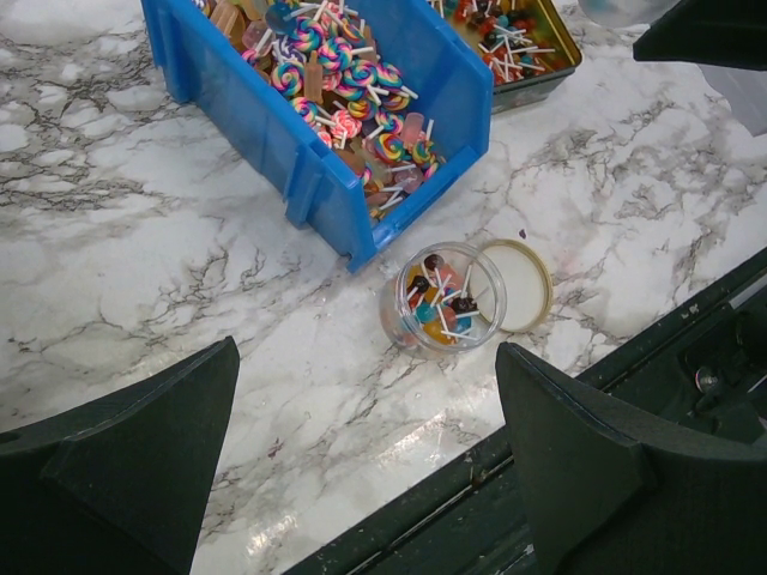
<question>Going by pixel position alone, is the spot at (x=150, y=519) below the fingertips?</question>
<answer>yes</answer>
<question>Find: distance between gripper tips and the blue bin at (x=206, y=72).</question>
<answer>260 mm</answer>
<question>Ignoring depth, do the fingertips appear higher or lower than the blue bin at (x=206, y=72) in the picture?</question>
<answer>lower</answer>
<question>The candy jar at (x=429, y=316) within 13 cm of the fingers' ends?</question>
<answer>no</answer>
